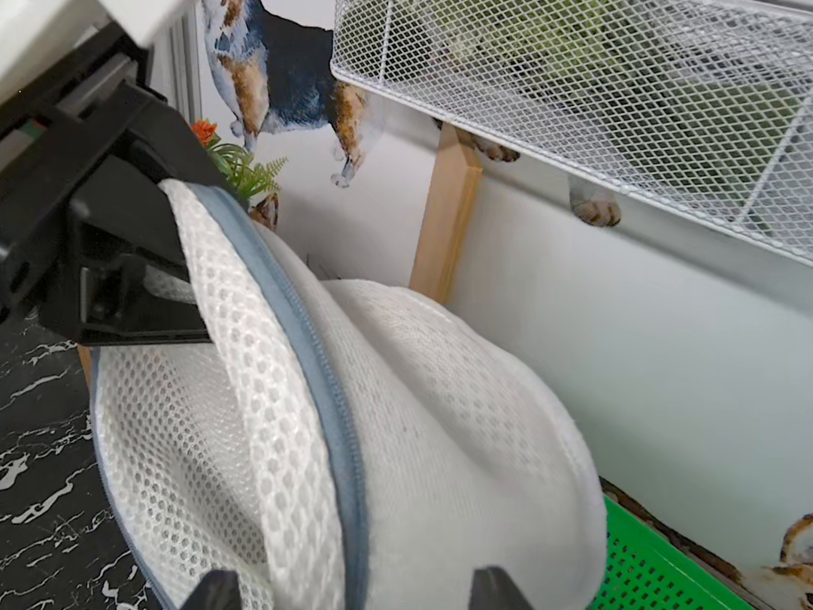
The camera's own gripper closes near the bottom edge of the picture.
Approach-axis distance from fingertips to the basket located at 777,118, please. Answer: 231 mm.
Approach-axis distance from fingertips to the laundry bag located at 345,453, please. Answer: 18 mm.
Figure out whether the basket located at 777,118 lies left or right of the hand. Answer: Right.
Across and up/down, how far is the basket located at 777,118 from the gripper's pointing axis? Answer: Right by 229 mm; up by 50 mm.
